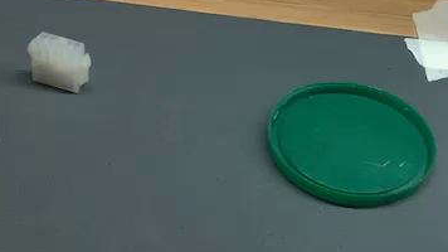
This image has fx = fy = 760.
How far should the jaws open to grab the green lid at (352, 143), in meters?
Around 0.089 meters, I'd say.
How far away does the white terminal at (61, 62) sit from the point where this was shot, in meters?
About 0.384 meters.
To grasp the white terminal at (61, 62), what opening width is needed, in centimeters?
Roughly 3.0 centimeters.
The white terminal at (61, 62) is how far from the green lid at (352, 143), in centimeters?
Roughly 15.2 centimeters in a straight line.
